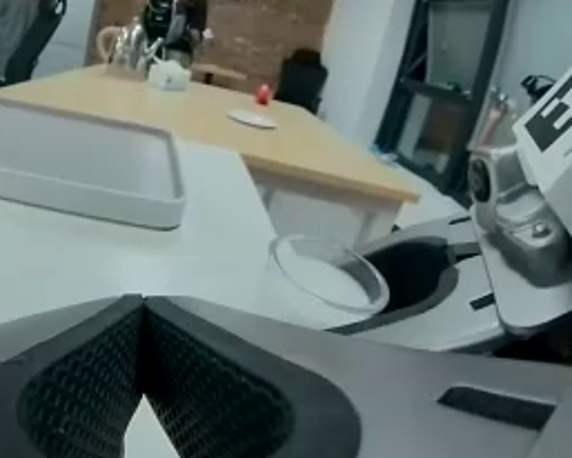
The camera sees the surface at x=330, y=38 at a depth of 358.2cm.
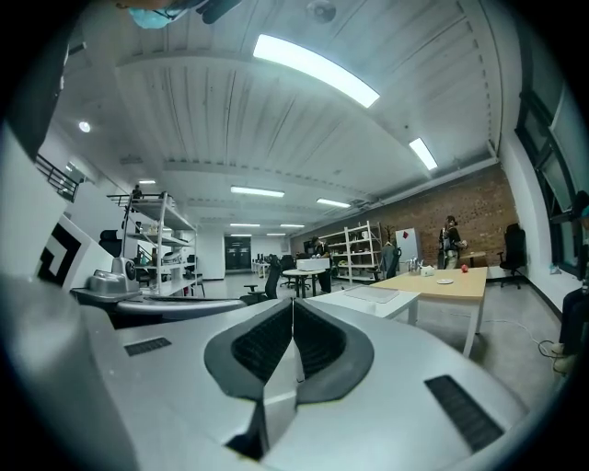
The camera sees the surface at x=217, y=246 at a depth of 633.1cm.
